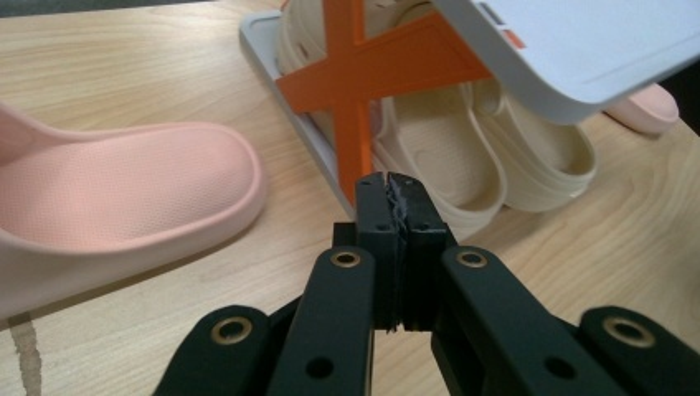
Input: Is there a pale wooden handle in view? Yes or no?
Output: no
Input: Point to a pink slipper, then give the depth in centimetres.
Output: <124, 188>, 20.3 cm
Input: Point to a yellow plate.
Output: no yellow plate in this image
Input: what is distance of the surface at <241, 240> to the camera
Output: approx. 24.0 cm
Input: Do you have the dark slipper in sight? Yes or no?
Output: no
